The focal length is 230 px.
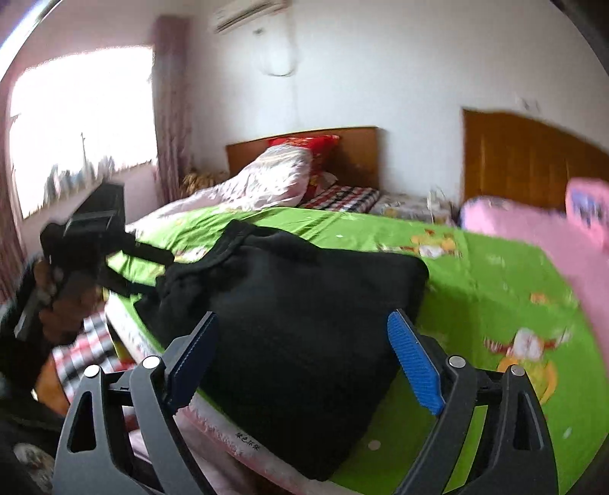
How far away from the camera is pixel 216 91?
1.855m

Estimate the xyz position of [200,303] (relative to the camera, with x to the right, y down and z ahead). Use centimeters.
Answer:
(-11.1, 5.4, 23.0)

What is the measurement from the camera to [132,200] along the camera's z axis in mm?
1771

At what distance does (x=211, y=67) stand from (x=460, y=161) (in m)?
2.468

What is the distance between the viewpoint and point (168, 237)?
55.9cm

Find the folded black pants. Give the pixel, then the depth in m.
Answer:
(304, 304), 0.217 m

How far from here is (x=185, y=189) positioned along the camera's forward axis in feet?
6.569

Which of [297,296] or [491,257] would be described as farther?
[491,257]

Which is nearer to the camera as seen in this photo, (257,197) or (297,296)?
(297,296)

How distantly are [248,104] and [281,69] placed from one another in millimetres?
465

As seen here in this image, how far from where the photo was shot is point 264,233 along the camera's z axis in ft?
1.078

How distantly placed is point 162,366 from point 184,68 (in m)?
2.977

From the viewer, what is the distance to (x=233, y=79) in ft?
5.653

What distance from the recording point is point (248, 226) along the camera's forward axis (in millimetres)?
336

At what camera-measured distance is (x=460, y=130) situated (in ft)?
3.742

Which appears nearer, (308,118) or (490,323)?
(490,323)

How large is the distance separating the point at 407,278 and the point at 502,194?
4.521 feet

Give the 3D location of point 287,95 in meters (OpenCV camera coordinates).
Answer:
(-0.142, -1.287, 1.614)
